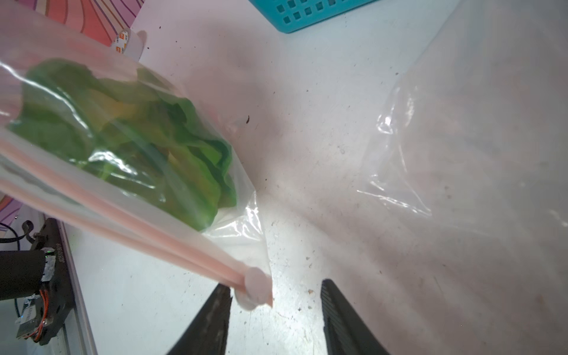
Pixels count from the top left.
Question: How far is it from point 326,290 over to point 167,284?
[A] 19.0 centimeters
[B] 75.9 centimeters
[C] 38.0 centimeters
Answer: A

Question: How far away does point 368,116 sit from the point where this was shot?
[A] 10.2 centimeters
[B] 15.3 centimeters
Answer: B

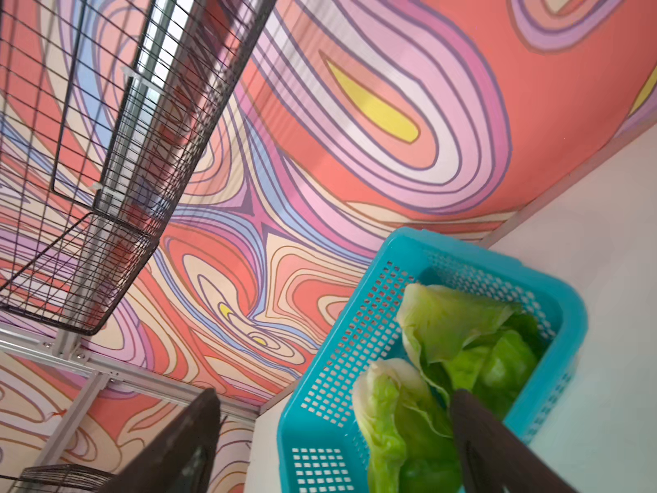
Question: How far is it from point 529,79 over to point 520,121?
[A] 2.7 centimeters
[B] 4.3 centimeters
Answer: B

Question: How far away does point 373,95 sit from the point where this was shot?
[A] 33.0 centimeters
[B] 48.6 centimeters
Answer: A

